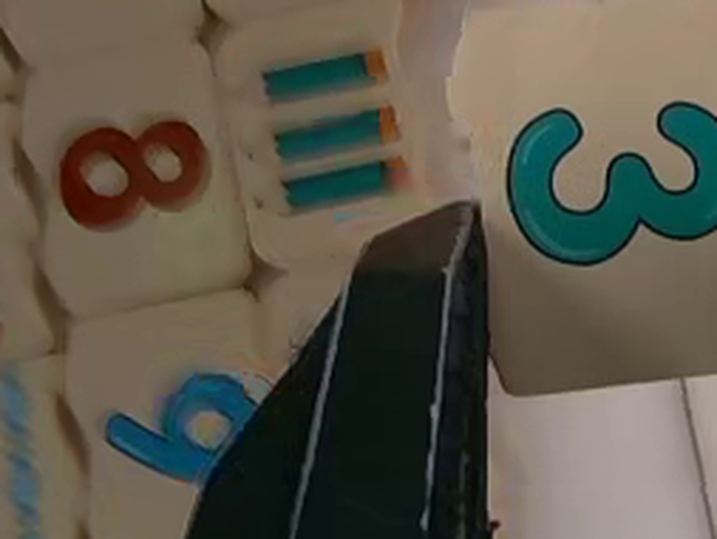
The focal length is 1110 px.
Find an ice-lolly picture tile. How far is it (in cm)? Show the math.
Pixel: (128, 151)
Edges: (110, 57), (155, 303)
Apparent size = √((155 − 110)² + (303 − 57)²) = 250 px
Real size ≈ 3.5 cm
Depth = focal length × real size / apparent size = 1110 × 3.5 / 250 = 15.5 cm
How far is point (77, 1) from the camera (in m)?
0.15
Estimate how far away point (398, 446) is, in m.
0.07
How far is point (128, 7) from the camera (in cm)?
15.5
